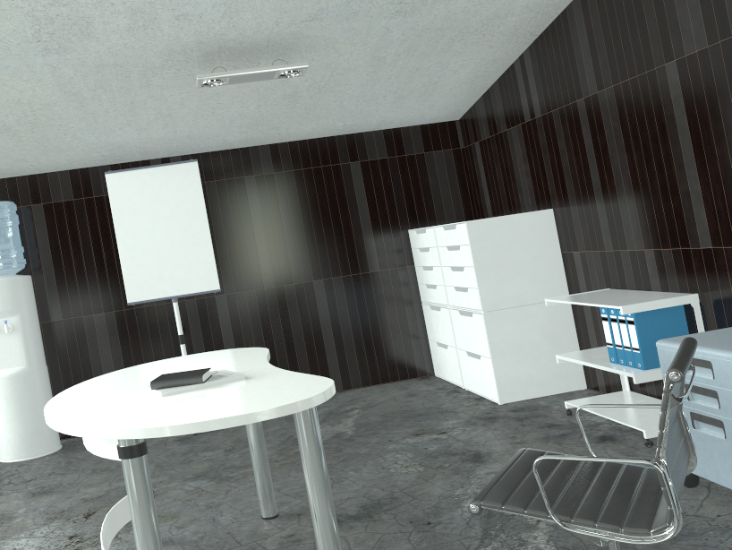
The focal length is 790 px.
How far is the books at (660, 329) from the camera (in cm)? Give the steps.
Edge pixels: (628, 324), (685, 314)
True span: about 27.6 cm
Span in pixels = sqrt((685 - 628)^2 + (324 - 314)^2) = 58 px
Distance from the camera = focal length * true span / span in pixels = 790 * 27.6 / 58 = 375.9 cm
